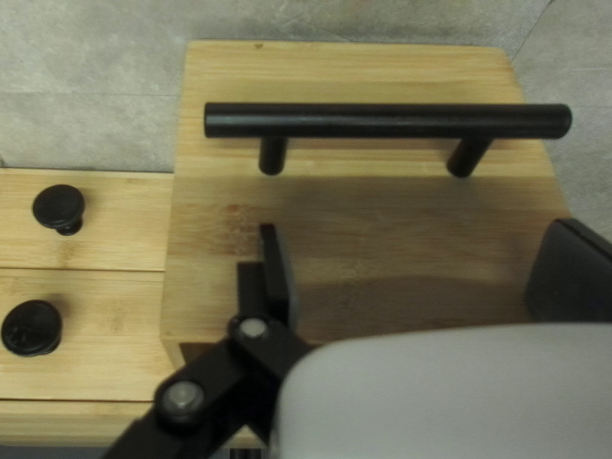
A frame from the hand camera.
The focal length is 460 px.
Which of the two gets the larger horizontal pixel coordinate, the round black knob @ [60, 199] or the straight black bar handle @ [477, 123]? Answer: The straight black bar handle.
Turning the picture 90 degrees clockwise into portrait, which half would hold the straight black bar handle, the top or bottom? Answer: Bottom.
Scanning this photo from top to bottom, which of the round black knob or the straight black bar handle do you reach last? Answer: The round black knob.
